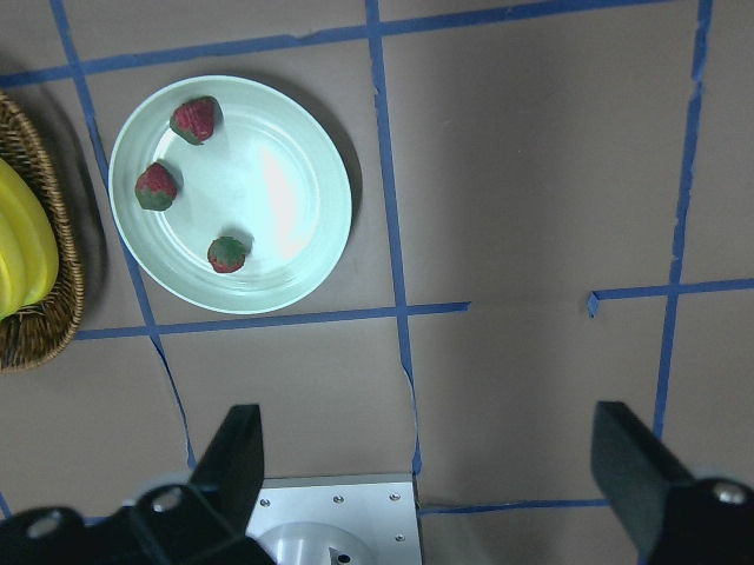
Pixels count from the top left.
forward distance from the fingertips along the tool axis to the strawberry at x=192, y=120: 27.6 centimeters
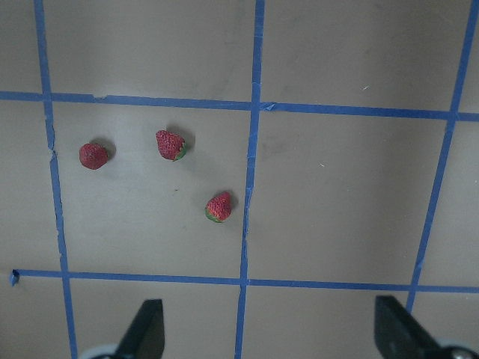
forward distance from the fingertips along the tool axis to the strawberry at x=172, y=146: 23.9 centimeters
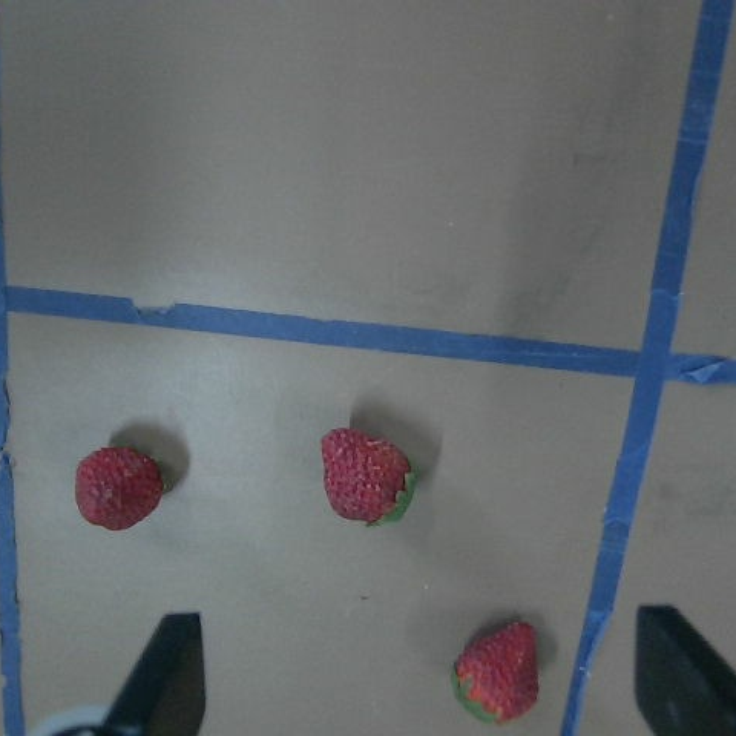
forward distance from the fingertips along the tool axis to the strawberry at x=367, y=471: 8.4 centimeters
